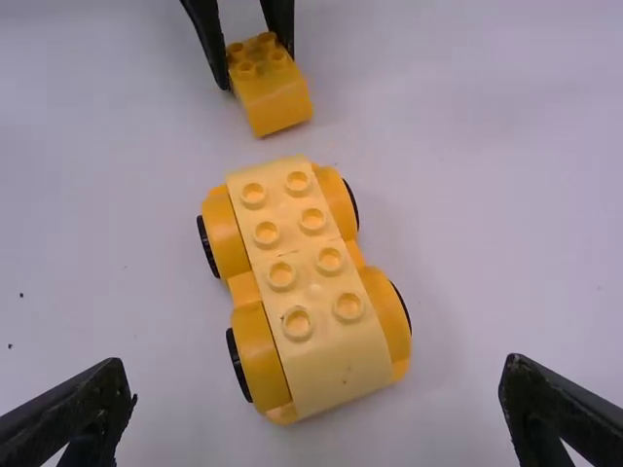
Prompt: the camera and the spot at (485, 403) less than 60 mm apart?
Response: No.

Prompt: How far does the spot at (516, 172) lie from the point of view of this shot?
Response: I'd say 192 mm.

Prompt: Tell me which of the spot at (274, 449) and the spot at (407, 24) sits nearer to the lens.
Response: That's the spot at (274, 449).

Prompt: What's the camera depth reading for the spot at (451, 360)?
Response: 148 mm.

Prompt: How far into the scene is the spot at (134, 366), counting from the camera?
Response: 144 mm from the camera.

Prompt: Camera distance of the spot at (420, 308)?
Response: The spot at (420, 308) sits about 158 mm away.

